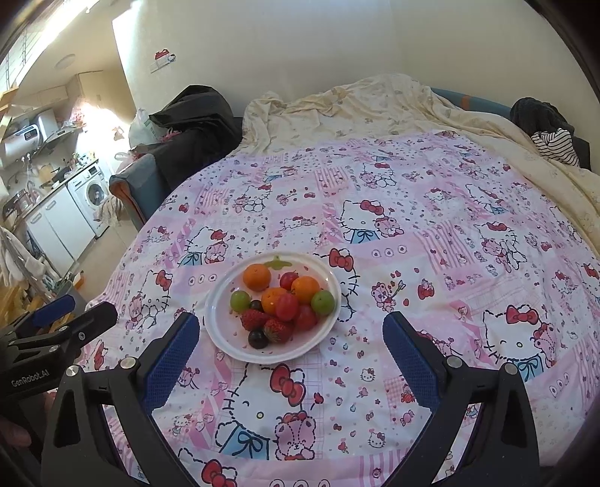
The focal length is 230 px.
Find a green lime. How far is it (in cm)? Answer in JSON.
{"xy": [321, 303], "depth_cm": 28.4}
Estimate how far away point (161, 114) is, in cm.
98.3
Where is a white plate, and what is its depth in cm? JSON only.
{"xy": [224, 327], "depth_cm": 31.0}
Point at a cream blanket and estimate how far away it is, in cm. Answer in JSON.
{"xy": [382, 105], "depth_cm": 108.7}
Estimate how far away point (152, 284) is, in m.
0.379
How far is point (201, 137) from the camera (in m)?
0.999
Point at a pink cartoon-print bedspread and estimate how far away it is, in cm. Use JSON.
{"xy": [426, 227], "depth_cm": 35.7}
